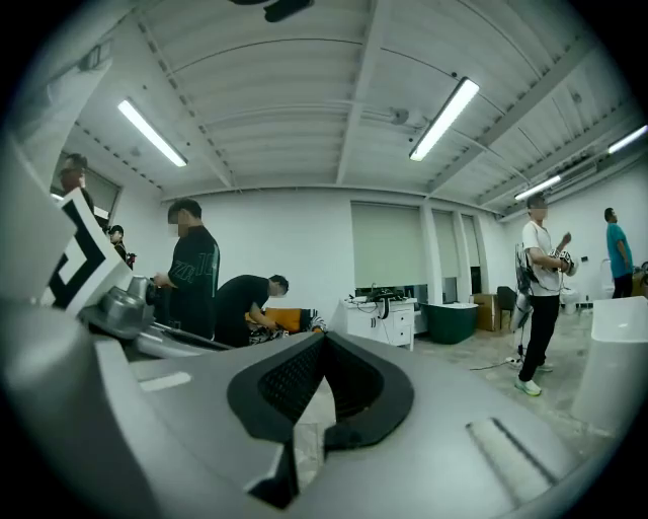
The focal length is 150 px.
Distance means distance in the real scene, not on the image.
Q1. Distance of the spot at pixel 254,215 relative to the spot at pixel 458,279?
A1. The distance is about 4268 mm.

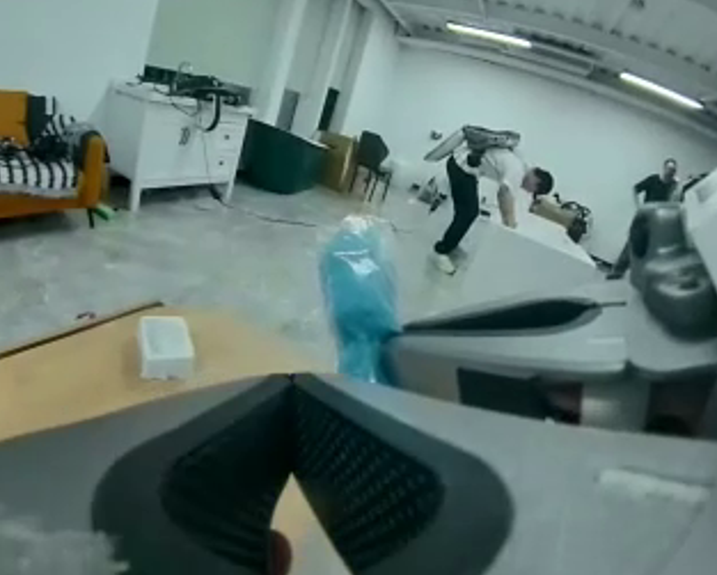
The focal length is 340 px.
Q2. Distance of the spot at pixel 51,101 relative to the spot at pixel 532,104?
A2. The distance is about 5783 mm.

